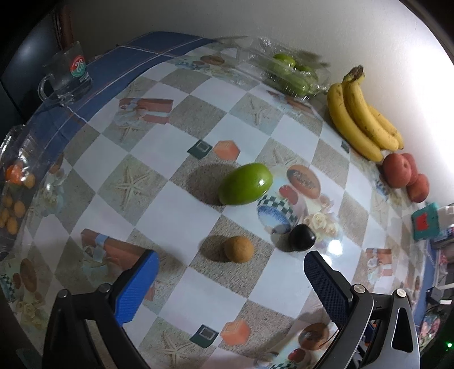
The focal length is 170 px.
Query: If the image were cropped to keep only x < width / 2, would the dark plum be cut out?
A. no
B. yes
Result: B
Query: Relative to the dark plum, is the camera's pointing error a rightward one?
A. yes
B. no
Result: B
